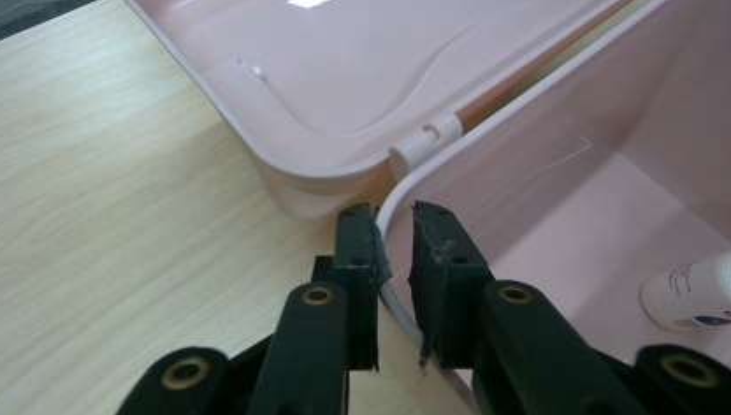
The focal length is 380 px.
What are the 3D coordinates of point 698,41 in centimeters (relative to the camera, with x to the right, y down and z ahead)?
(16.3, -8.1, 18.7)

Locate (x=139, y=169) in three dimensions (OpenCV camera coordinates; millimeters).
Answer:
(-139, -23, 232)

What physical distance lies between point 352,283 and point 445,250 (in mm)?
21

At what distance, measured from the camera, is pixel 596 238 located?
0.227 metres

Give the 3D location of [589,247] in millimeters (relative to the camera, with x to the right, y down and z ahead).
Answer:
(132, 23, 225)

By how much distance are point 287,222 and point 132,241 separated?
0.287ft

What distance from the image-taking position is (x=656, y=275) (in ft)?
0.700

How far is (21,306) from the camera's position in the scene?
0.645 ft

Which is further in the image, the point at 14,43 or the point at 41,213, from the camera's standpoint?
the point at 14,43

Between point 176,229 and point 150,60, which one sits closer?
point 176,229

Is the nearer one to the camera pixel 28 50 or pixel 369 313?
pixel 369 313

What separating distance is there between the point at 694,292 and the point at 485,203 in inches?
4.12

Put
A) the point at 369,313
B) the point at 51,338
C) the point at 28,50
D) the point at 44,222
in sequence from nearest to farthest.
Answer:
the point at 369,313 < the point at 51,338 < the point at 44,222 < the point at 28,50

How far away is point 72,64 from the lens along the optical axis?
26.1 centimetres

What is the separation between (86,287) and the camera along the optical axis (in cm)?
20.3

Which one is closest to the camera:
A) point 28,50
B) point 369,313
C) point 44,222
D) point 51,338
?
point 369,313

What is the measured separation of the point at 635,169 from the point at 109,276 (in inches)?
12.70

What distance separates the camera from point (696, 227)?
0.759 ft

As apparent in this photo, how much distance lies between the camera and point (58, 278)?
0.203 metres

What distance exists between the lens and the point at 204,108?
0.253 m

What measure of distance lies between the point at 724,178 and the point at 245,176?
0.897 feet

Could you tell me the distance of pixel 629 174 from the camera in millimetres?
245

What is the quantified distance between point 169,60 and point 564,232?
0.941 ft
